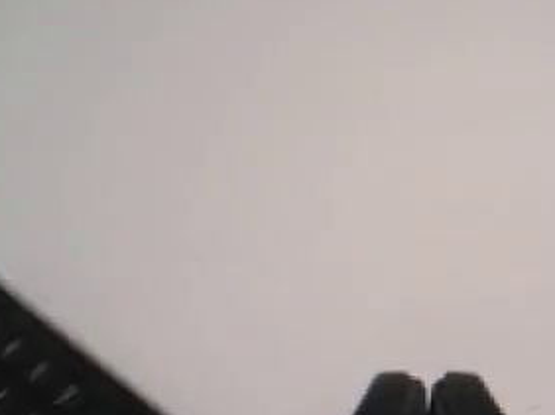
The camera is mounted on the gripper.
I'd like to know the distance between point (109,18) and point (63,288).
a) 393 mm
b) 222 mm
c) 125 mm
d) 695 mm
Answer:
b)
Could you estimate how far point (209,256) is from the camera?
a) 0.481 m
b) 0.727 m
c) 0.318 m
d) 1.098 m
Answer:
a)
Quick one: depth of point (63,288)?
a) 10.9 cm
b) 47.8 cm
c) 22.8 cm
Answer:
b)
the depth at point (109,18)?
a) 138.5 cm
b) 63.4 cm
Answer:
b)
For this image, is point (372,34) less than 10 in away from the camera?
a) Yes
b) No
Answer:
b)
